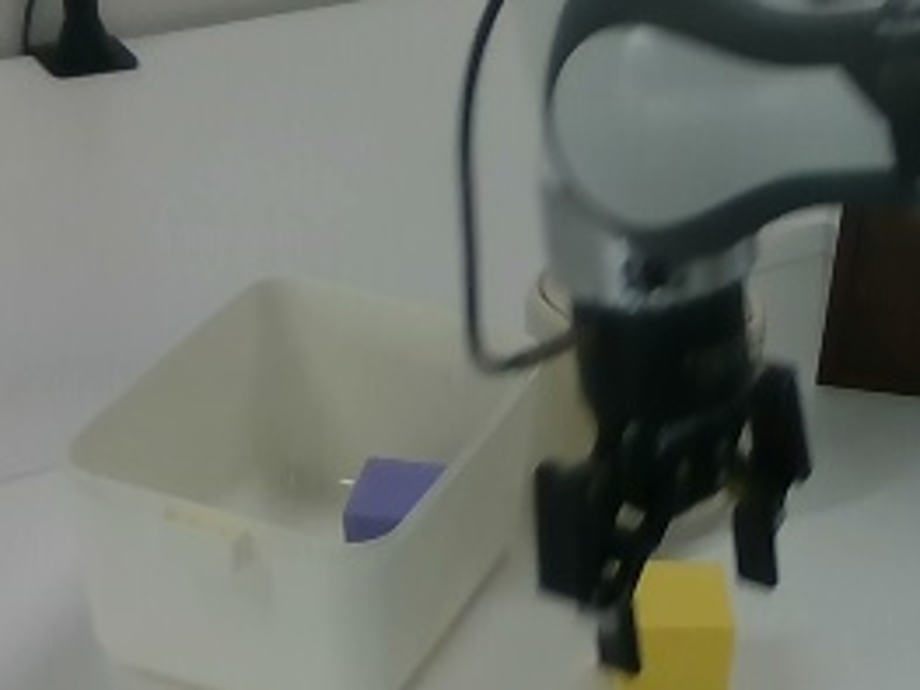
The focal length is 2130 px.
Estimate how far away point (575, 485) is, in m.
0.866
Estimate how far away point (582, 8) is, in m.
0.706
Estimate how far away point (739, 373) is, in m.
0.883
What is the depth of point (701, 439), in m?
0.914
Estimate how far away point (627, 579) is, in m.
0.899
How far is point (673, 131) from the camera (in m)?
0.688
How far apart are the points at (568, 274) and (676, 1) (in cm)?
19.1
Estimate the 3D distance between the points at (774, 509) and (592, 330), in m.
0.140
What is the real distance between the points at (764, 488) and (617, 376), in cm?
11.3
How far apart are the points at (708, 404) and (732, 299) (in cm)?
4.4
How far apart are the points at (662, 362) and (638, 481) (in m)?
0.057
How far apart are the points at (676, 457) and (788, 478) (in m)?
0.091
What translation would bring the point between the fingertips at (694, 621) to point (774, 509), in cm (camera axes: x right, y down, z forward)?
3.6, -5.0, 0.4
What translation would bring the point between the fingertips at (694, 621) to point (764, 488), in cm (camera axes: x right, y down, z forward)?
3.1, -6.0, -0.5
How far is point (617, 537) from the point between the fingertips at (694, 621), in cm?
7.5
